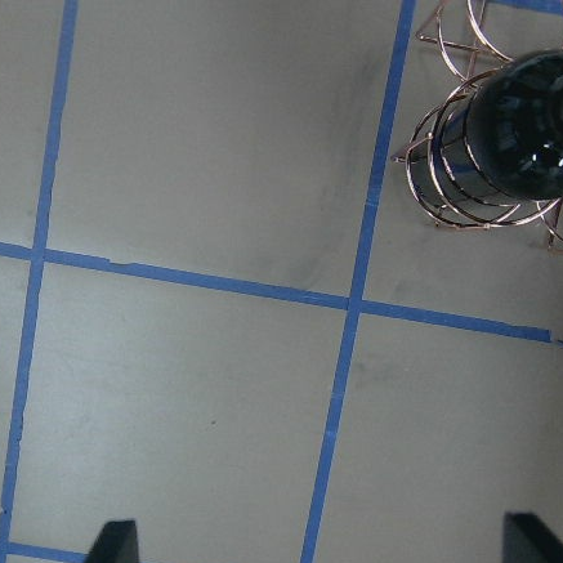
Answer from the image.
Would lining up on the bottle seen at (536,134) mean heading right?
Yes
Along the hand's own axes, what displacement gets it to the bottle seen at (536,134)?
10.9 centimeters right / 12.8 centimeters up / 12.4 centimeters forward
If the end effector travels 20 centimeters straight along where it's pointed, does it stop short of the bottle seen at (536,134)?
No
